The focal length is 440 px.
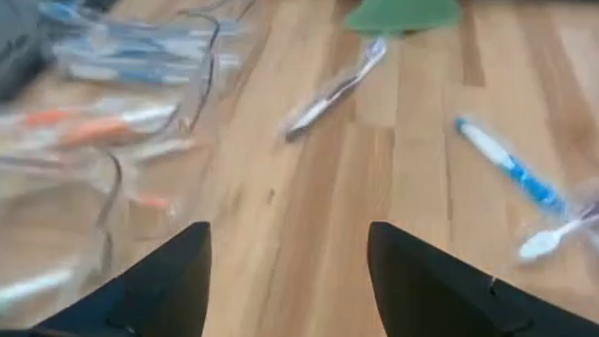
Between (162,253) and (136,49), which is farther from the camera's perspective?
(136,49)

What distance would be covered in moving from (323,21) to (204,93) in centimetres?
20.0

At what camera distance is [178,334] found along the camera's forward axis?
0.073 meters

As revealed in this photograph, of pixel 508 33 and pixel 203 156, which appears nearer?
pixel 203 156

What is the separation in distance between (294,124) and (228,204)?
110mm

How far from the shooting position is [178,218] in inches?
13.47

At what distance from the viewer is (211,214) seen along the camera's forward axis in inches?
13.71

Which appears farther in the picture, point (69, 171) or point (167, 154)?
point (167, 154)

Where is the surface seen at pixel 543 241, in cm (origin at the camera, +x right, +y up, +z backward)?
(16.6, -5.0, -31.7)

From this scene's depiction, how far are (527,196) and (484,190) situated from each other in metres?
0.032

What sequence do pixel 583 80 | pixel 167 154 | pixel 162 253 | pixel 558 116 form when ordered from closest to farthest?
1. pixel 162 253
2. pixel 167 154
3. pixel 558 116
4. pixel 583 80

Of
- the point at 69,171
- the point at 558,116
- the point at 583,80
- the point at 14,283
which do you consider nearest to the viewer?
the point at 14,283

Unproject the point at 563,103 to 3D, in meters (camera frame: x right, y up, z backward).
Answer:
(0.252, 0.062, -0.446)

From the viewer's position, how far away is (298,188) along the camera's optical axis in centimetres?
36.8

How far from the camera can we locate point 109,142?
0.383m

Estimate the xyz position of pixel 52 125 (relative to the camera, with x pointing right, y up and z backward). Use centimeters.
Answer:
(-21.4, 3.7, -36.0)

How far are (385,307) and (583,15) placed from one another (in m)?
0.614

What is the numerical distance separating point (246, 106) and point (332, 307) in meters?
0.227

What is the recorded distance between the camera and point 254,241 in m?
0.331

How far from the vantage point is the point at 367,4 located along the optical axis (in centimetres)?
54.5

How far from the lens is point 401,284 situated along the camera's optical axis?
0.090m

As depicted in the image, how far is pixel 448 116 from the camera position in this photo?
433 mm

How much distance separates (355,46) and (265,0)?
168 mm
